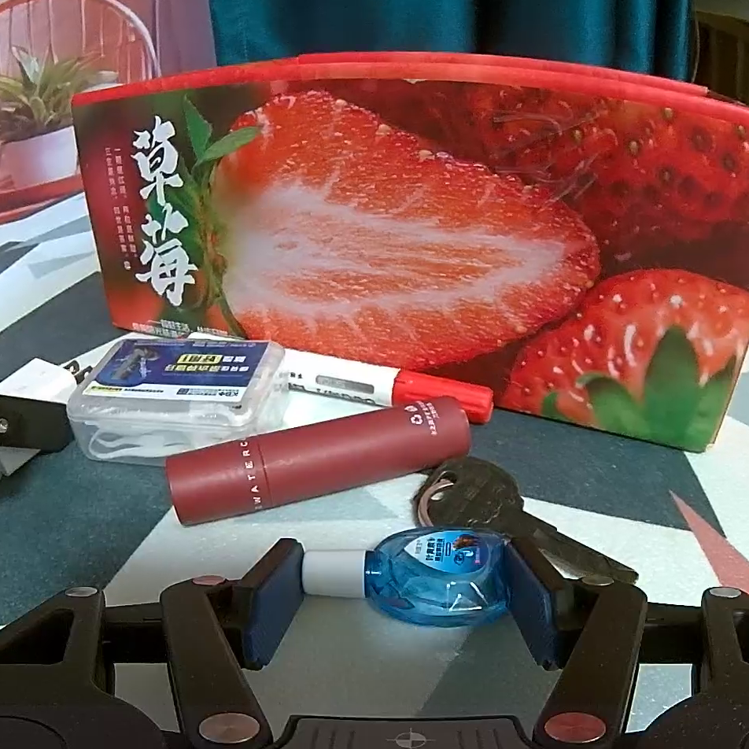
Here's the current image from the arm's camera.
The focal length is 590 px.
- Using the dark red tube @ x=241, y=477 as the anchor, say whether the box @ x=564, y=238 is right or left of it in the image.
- right
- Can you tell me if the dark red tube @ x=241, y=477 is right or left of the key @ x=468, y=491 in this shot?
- left
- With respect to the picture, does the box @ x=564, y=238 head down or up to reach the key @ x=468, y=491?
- down
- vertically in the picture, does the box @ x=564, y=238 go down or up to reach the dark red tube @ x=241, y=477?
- down
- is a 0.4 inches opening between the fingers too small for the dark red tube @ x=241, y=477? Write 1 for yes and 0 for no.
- 1
